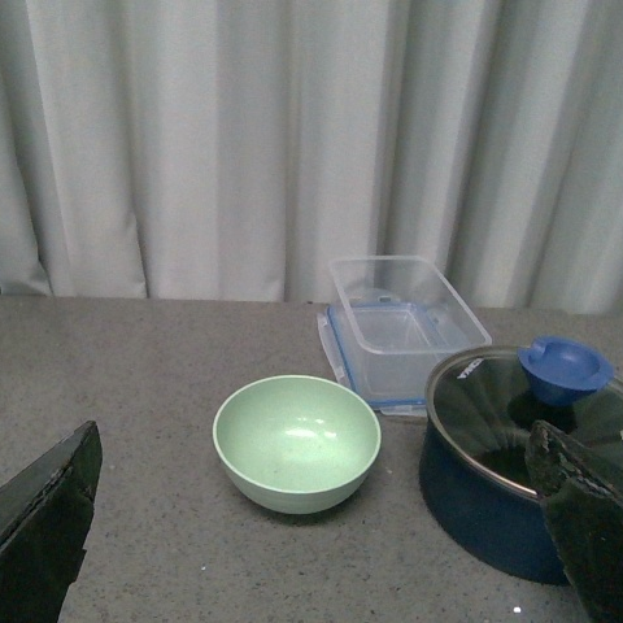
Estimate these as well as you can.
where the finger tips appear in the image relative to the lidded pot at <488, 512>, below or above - Above
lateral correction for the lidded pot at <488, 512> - Right
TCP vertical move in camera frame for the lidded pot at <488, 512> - Down
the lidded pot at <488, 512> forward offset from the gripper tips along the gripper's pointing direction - 158 mm
